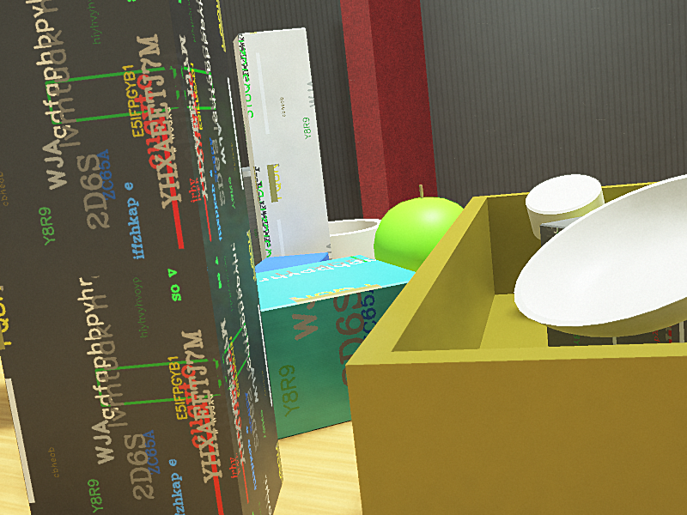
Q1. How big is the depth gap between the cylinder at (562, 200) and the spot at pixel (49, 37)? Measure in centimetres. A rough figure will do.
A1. 27

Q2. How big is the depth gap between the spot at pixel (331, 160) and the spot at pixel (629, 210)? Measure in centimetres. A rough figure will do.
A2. 254

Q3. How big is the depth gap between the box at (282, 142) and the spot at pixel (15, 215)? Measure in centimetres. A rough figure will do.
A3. 33

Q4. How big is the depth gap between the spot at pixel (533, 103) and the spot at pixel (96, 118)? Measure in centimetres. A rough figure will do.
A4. 246

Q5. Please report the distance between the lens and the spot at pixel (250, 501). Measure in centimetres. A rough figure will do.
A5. 26

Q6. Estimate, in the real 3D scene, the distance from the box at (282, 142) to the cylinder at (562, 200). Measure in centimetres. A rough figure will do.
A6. 20

